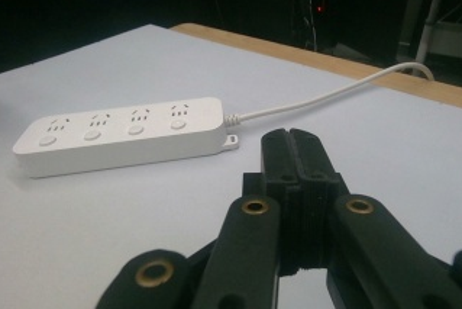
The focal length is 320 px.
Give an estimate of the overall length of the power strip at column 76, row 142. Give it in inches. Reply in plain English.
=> About 7.9 inches, I think.
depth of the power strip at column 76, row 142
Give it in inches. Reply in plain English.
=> About 12.0 inches.
